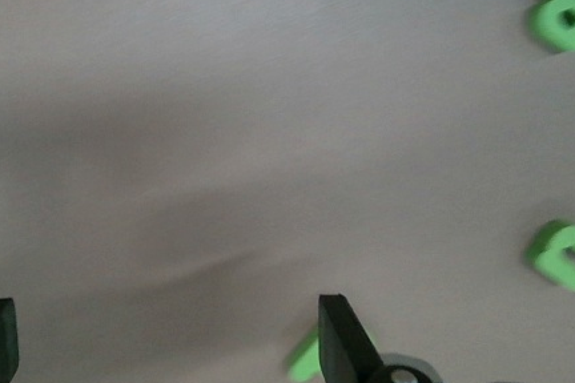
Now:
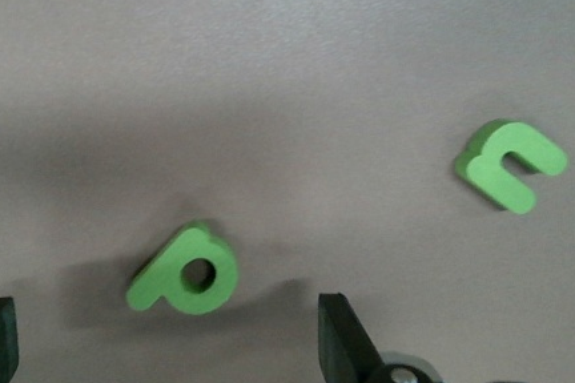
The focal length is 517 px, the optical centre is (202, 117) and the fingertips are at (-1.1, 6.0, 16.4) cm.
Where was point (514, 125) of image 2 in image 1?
[572, 228]
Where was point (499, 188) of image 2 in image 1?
[562, 273]
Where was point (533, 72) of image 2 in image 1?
out of view
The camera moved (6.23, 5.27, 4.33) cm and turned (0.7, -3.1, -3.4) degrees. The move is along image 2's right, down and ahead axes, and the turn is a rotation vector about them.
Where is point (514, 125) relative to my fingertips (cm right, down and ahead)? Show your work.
In image 1: (572, 228)
Lens distortion: small
Without the rotation = (572, 228) rotated by (-0.7, 3.1, 3.4) degrees = (609, 263)
Parallax in y = 263 - 125 = 138 px
Pixels from centre = 263 - 117 = 146 px
Depth = (focal length × move down - pixels from centre × move ahead) / parallax = (517 × 5.27 - 146 × 4.33) / 138 = (2724.59 - 632.18) / 138 = 2092.41 / 138 = 15.2 cm
Right of the camera = (x - centre x) × depth / focal length = (514 - 202) × 15.2 / 517 = 9.2 cm
Down from the camera = (y - centre y) × depth / focal length = (125 - 117) × 15.2 / 517 = 0.2 cm
Offset = (right, down, depth) - fingertips = (9.2, 0.2, 15.2) - (-1.1, 6.0, 16.4) = (10.3, -5.8, -1.2) cm
Is that point where the fingertips would close? no
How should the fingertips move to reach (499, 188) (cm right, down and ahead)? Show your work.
In image 1: (562, 273)
Lens distortion: small
Without the rotation = (562, 273) rotated by (-0.7, 3.1, 3.4) degrees = (596, 309)
Parallax in y = 309 - 188 = 121 px
Pixels from centre = 309 - 117 = 192 px
Depth = (focal length × move down - pixels from centre × move ahead) / parallax = (517 × 5.27 - 192 × 4.33) / 121 = (2724.59 - 831.36) / 121 = 1893.23 / 121 = 15.6 cm
Right of the camera = (x - centre x) × depth / focal length = (499 - 202) × 15.6 / 517 = 9.0 cm
Down from the camera = (y - centre y) × depth / focal length = (188 - 117) × 15.6 / 517 = 2.1 cm
Offset = (right, down, depth) - fingertips = (9.0, 2.1, 15.6) - (-1.1, 6.0, 16.4) = (10.1, -3.9, -0.8) cm
Is that point where the fingertips would close? no
